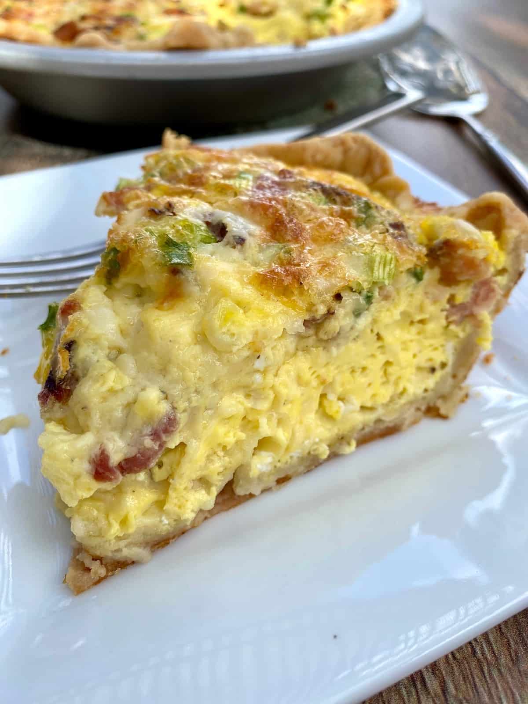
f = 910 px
<question>Does the surface at <492, 475> appear deeper in the image than the surface at <100, 384>? Yes or no?</question>
<answer>Yes</answer>
<question>Any idea how far the bacon piece located at <140, 457> is from the surface at <307, 294>? Give it in cm. Answer in a sentence.</question>
<answer>I'd say 4.1 centimeters.</answer>
<question>For this image, determine the depth of the surface at <307, 294>. Give it in cm. Tell me briefly.</question>
<answer>Depth: 16.4 centimeters.</answer>
<question>what is distance of the bacon piece located at <140, 457> to the camera
Give it in cm. Tell me briefly.</question>
<answer>15.5 centimeters, roughly.</answer>
